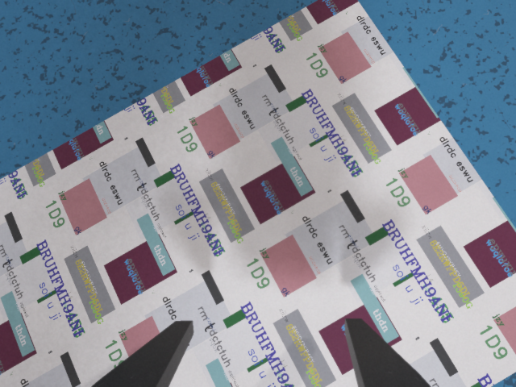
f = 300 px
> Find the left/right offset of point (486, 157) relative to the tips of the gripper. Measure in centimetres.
right 10.7 cm
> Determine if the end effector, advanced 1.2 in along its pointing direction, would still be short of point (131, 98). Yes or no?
yes
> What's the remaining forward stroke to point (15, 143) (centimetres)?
6.3 cm
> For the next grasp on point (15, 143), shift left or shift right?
left
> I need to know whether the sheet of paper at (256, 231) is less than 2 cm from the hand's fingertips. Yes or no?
no
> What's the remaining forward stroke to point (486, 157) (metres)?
0.038 m
